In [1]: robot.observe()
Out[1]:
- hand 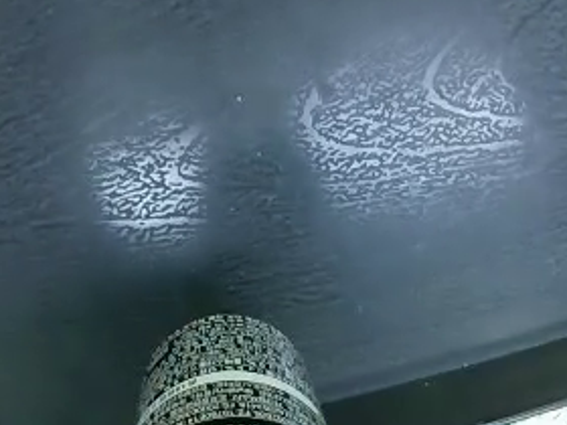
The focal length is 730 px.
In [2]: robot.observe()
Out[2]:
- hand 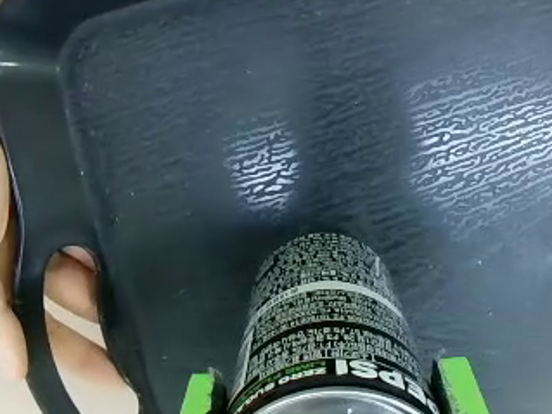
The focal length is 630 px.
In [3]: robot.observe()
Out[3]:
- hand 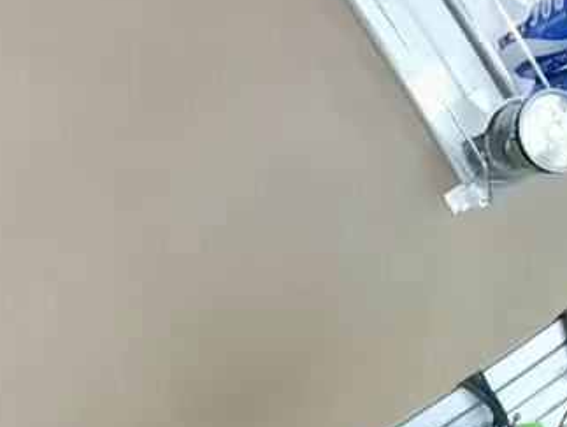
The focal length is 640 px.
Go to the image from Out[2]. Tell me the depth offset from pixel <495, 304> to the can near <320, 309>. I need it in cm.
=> That's about -8.4 centimeters.
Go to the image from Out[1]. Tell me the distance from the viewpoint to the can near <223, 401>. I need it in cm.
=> The camera is 15.3 centimeters from the can near <223, 401>.
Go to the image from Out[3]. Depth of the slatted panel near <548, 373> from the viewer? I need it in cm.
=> About 64.9 centimeters.
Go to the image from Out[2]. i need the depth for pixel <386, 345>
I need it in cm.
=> Around 13.8 centimeters.
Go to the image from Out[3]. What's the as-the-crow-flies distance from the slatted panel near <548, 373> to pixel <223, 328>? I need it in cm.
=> 38.8 centimeters
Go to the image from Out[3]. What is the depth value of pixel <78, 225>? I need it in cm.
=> Pixel <78, 225> sits about 47.8 centimeters away.
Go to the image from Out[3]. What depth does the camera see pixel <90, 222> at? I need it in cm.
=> Roughly 47.9 centimeters from the viewpoint.
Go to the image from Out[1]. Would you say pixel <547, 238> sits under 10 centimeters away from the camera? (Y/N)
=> N
